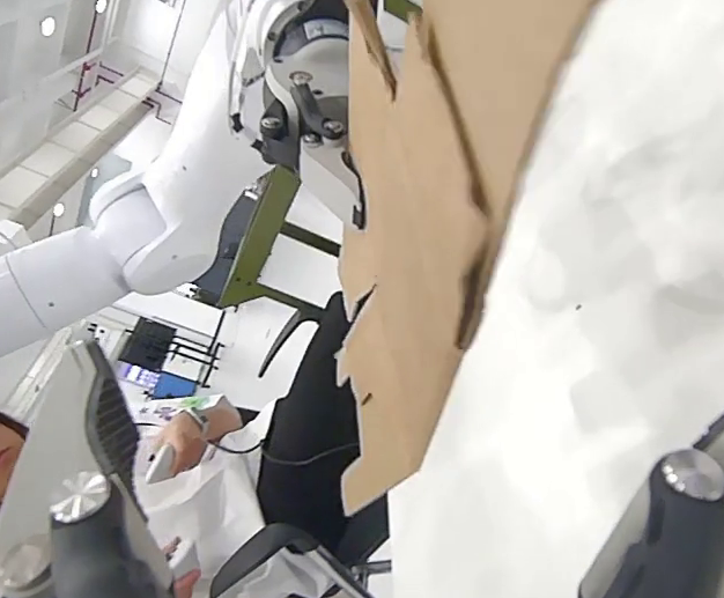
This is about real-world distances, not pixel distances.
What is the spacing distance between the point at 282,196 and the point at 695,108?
848mm

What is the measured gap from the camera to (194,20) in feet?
20.592

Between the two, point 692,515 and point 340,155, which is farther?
point 340,155

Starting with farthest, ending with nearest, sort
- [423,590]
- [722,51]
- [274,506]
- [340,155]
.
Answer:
1. [274,506]
2. [423,590]
3. [722,51]
4. [340,155]

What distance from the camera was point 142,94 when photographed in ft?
21.047

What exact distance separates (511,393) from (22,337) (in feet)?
1.587

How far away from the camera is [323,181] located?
0.836 ft

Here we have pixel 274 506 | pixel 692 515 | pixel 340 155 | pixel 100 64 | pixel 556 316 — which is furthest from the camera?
pixel 100 64

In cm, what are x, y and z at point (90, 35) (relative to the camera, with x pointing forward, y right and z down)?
(636.4, -303.9, -297.9)

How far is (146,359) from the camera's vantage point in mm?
5273

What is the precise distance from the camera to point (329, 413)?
843 millimetres

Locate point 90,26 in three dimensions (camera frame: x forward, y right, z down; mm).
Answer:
(6306, -3015, -3058)

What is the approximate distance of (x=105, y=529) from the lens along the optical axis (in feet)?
0.255

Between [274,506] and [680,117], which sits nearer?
[680,117]

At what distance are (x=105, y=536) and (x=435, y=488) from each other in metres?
0.424

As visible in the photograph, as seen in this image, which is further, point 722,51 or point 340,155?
point 722,51

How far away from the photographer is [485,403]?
43.6cm

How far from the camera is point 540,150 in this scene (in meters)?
0.479

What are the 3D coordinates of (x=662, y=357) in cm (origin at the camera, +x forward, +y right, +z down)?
(27.7, 15.9, 3.0)

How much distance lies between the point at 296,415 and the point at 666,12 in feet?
2.356

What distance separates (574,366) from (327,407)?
1.785 ft

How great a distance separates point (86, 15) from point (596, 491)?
292.54 inches

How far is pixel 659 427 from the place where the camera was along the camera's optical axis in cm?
26.5
